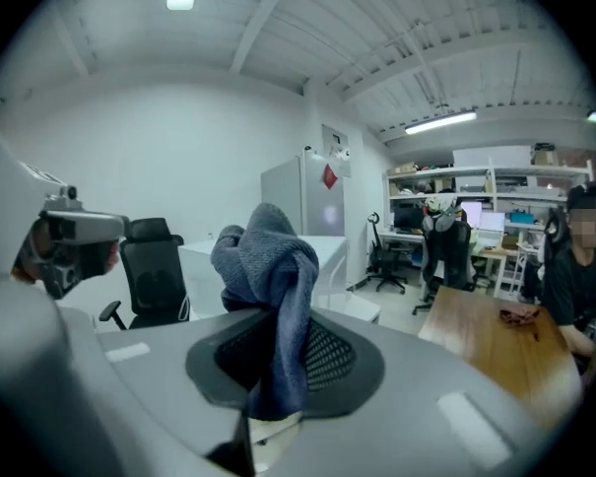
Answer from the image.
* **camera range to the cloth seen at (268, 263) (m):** 0.09
